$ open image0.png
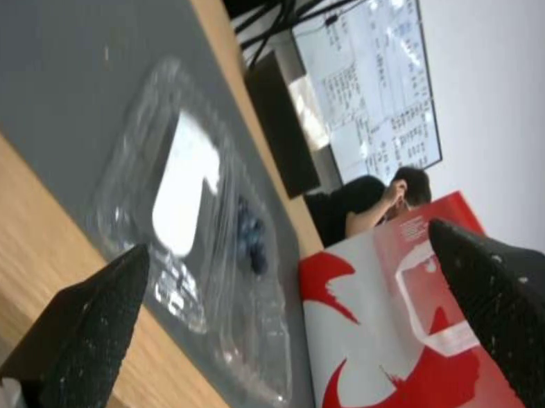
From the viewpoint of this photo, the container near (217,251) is 32.1 cm away.
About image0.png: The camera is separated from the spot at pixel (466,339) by 43.1 cm.
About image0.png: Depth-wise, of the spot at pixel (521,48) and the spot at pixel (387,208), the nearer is the spot at pixel (387,208).
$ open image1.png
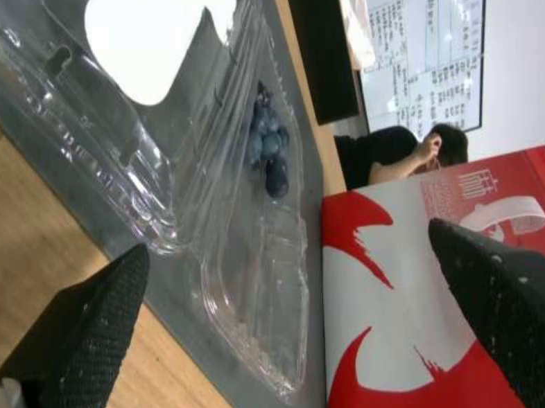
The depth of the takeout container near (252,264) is 24.7 cm.
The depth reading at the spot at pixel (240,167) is 25.4 cm.
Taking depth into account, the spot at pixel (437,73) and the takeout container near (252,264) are 284.6 cm apart.
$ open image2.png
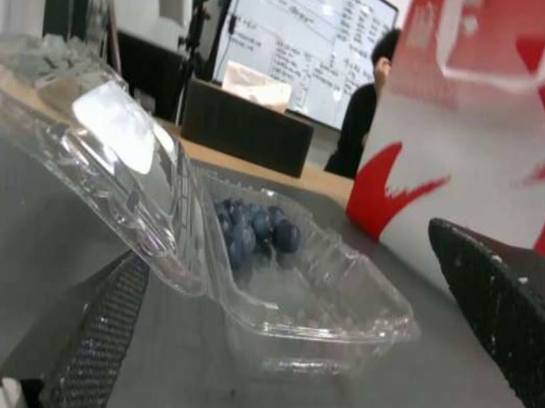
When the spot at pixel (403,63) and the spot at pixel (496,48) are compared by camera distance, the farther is the spot at pixel (403,63).
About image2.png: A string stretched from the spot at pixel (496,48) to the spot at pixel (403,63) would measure 11.2 cm.
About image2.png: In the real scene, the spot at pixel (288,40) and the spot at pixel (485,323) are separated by 280.0 cm, point to point.
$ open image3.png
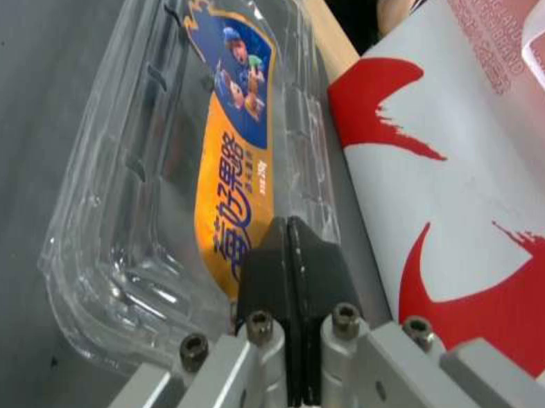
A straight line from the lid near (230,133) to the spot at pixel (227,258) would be 4.6 cm long.
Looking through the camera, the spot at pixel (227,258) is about 13.4 cm away.
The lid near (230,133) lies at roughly 15.5 cm from the camera.
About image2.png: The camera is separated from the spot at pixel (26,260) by 16.9 cm.
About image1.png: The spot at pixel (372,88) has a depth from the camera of 283.7 cm.
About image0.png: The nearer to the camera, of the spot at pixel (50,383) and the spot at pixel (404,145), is the spot at pixel (50,383).
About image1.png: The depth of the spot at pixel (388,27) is 259.0 cm.
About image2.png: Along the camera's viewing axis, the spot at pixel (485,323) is 9.4 cm out.
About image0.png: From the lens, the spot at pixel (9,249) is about 14.2 cm away.
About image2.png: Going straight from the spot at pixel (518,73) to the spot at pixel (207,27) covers 190.4 cm.
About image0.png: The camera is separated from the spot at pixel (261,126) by 72.2 cm.
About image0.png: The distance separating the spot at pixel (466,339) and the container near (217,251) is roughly 33.2 cm.
